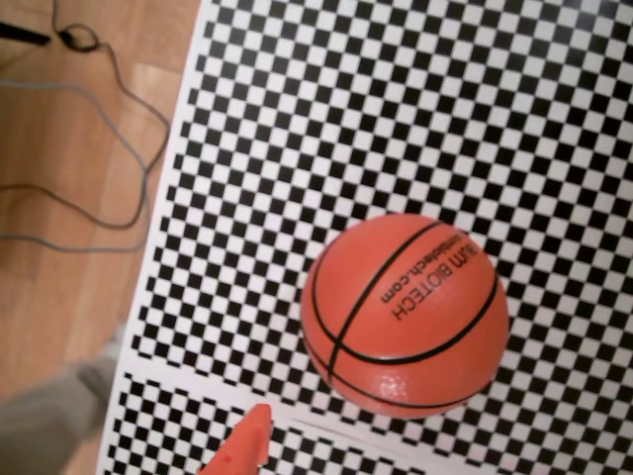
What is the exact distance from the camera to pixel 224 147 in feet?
0.47

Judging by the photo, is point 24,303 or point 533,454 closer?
point 533,454

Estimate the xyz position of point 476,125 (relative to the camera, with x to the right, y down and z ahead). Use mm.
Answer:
(61, -45, 131)

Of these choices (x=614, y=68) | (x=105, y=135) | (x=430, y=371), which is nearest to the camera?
(x=430, y=371)

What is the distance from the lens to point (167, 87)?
644 mm

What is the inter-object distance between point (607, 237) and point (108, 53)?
0.81 meters

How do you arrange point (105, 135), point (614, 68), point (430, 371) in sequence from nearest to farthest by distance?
1. point (430, 371)
2. point (614, 68)
3. point (105, 135)

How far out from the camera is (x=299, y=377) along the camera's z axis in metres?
0.15

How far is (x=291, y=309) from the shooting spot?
0.14 metres

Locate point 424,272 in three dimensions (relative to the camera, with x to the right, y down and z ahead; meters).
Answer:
(0.026, 0.007, 0.082)

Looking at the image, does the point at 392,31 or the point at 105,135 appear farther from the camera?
the point at 105,135

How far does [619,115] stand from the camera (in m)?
0.13

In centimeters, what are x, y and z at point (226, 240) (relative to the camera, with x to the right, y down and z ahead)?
(-3.8, -0.1, 14.5)

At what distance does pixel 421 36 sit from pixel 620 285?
122mm

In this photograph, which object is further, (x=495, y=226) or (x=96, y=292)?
(x=96, y=292)

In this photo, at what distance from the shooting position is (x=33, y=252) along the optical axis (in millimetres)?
704

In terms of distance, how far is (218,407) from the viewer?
0.494 feet

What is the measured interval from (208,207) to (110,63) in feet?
2.29

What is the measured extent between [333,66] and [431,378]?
0.382 ft

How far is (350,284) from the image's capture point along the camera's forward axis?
86 mm

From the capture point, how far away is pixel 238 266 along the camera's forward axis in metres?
0.14

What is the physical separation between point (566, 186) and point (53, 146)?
844 millimetres

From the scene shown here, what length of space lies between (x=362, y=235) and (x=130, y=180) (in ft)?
2.27
